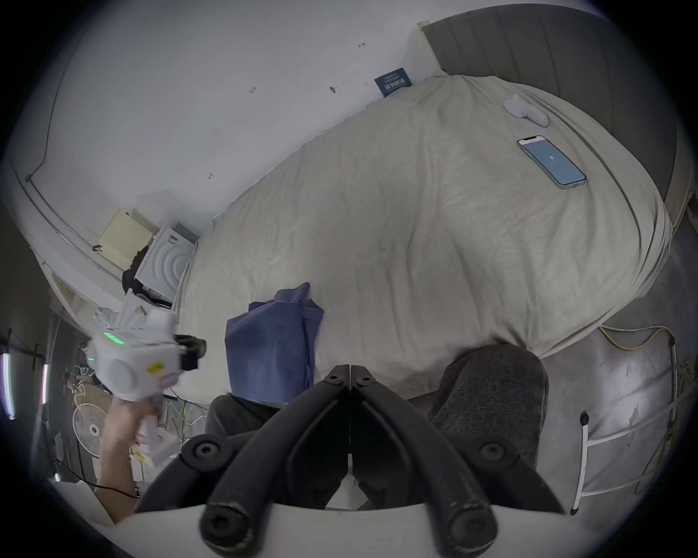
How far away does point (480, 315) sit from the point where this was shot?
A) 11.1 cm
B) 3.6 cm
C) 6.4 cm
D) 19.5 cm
D)
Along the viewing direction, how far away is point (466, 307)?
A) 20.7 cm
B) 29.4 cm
A)
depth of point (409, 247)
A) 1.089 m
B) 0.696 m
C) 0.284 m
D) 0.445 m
C)
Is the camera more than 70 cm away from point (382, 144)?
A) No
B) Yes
A)
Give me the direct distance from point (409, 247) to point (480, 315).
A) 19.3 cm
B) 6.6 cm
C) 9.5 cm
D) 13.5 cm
D)
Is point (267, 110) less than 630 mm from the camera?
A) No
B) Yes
A)
